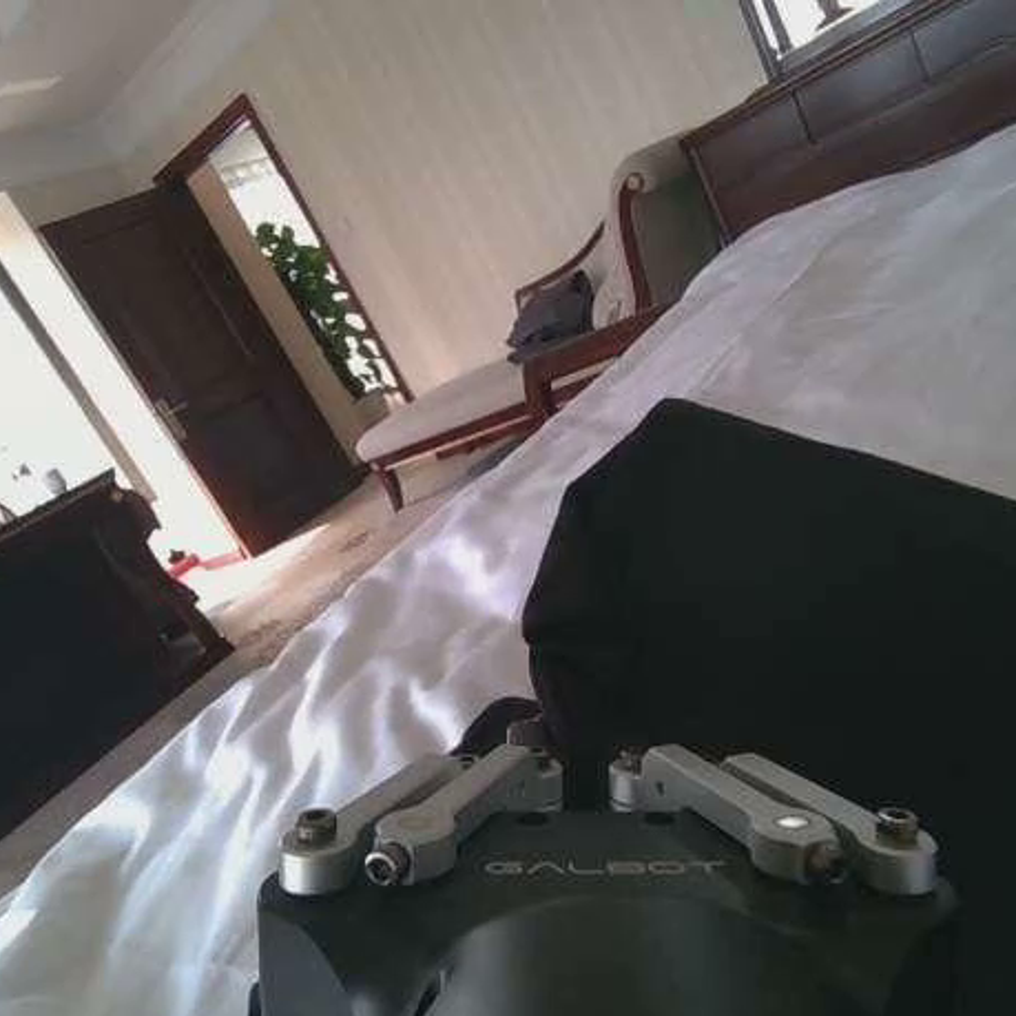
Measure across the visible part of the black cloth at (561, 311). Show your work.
Physical size ~ 39.6 cm
Opposite edges: (507, 339), (592, 296)
Size in pixels = sqrt((592 - 507)**2 + (339 - 296)**2) = 95 px
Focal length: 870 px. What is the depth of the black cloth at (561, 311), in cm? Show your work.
Distance = focal length * physical size / size in pixels = 870 * 39.6 / 95 = 362.7 cm
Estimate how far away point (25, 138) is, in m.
4.265
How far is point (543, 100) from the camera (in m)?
3.546
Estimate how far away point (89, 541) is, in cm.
295.4
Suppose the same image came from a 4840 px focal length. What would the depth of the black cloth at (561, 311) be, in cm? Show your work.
Distance = focal length * physical size / size in pixels = 4840 * 39.6 / 95 = 2017.5 cm
